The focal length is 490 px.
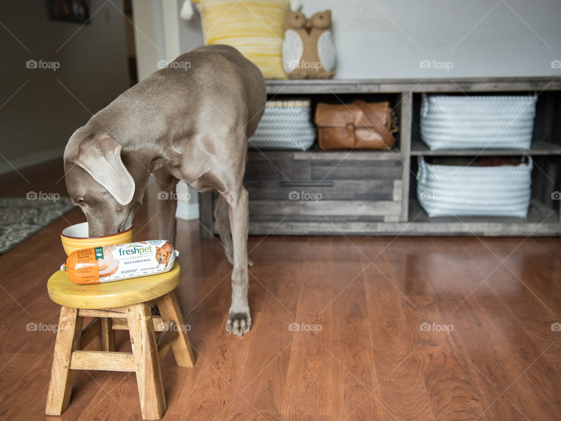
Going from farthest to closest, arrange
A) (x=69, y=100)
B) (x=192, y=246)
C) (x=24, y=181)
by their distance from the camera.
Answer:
(x=69, y=100), (x=24, y=181), (x=192, y=246)

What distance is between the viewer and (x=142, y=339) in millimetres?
1300

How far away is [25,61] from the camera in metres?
4.89

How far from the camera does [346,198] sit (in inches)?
110

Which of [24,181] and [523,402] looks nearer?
[523,402]

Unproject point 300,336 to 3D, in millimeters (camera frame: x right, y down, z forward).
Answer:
(73, 452, 1760)

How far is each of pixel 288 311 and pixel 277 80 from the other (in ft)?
4.35

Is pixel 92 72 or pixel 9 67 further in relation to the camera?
pixel 92 72

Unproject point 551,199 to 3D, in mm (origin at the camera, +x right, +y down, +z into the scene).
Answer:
(1584, -61, 2831)

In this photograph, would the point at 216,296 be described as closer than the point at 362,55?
Yes

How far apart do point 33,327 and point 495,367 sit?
5.35 ft

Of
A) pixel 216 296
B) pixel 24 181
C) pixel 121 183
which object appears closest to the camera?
pixel 121 183

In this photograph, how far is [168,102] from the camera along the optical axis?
5.06 feet

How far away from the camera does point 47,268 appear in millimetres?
2426

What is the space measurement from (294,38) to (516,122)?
1.33 meters

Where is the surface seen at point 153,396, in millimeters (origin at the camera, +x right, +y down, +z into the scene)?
(-335, 492, 1311)

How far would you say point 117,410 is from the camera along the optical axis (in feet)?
4.49

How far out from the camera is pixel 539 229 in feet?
8.89

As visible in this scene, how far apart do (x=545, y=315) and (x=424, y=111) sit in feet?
4.52

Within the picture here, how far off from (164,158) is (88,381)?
0.72m

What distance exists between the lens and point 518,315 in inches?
73.6

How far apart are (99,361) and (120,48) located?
6.13 metres

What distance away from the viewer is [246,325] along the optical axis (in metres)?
1.80
